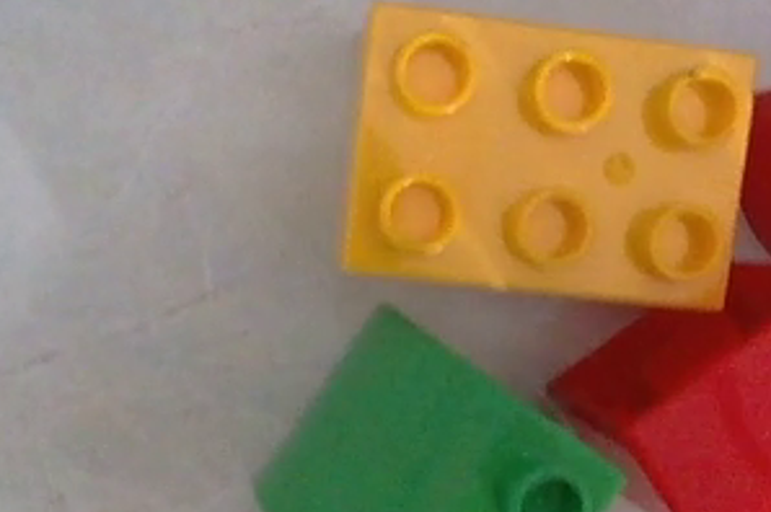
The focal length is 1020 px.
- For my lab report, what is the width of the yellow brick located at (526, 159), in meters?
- Around 0.031 m, I'd say.
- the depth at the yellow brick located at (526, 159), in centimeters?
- About 12.0 cm.
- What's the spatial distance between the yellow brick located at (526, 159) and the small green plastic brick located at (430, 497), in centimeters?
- Just about 4.1 cm.
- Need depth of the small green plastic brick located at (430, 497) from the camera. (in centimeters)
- 11.5 cm from the camera.
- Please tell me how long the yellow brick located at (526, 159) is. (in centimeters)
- Estimated 4.7 cm.
